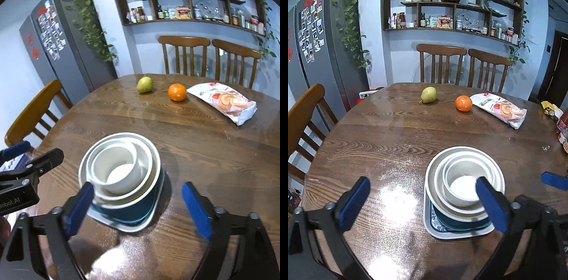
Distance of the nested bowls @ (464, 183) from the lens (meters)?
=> About 0.213 m
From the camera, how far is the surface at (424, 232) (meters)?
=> About 0.202 m
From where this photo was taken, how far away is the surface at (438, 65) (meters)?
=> About 1.106 m
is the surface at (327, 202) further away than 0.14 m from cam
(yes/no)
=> Yes
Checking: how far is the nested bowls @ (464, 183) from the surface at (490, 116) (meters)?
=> About 0.331 m
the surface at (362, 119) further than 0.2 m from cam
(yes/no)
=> Yes
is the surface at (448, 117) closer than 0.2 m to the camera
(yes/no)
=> No
